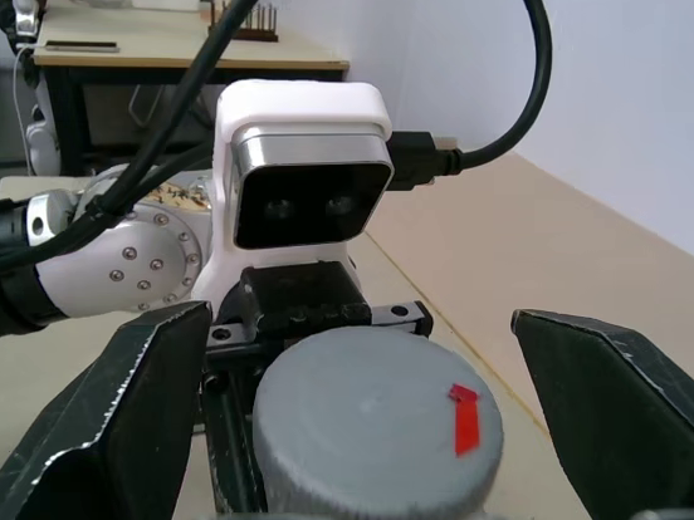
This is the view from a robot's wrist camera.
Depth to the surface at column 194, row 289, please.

Approximately 175 mm.

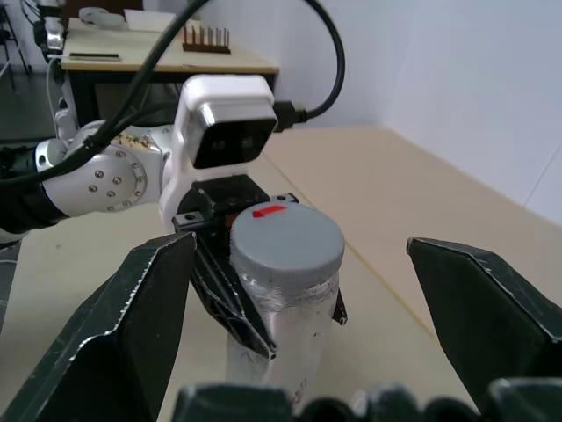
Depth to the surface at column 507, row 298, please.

Approximately 64 mm.

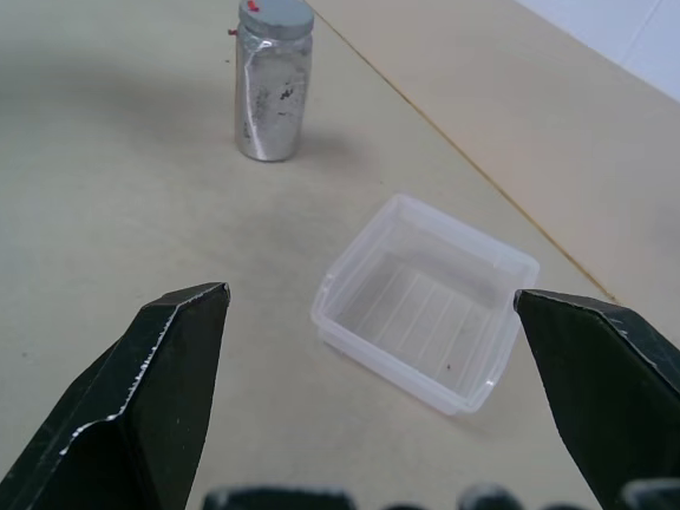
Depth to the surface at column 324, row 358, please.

Approximately 255 mm.

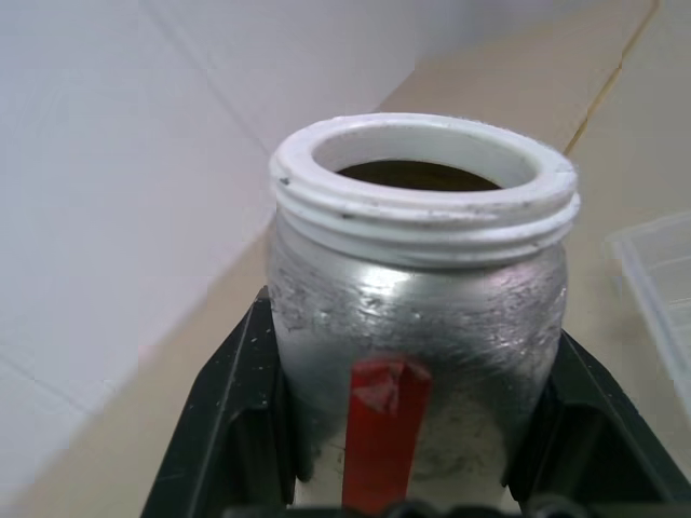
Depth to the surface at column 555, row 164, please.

Approximately 61 mm.

